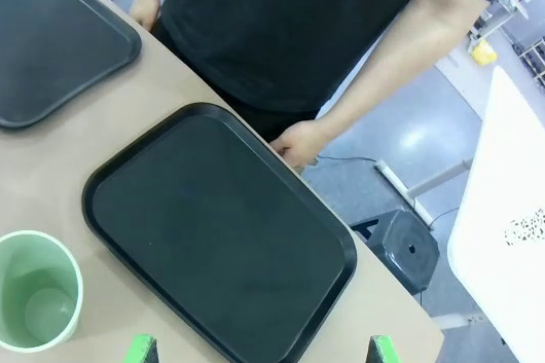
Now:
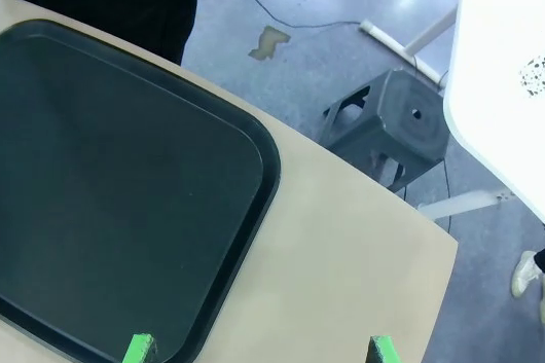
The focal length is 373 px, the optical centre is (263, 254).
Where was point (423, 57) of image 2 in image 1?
[421, 200]
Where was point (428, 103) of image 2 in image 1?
[422, 241]
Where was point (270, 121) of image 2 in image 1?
[352, 233]
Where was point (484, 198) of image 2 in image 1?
[458, 320]
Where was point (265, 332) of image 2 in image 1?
[331, 361]
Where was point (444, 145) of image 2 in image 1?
[429, 277]
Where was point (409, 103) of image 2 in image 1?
[408, 239]
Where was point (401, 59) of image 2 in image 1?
[403, 199]
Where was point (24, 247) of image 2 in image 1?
[194, 263]
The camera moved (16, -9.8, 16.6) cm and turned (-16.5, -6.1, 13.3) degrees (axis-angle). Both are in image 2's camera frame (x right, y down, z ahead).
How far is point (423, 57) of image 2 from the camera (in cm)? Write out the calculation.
Same point in image 1: (421, 200)
Lens distortion: too large to triangulate
Estimated depth ≈ 156.7 cm
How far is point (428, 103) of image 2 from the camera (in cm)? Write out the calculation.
Same point in image 1: (422, 241)
Lens distortion: too large to triangulate
Estimated depth ≈ 100.9 cm
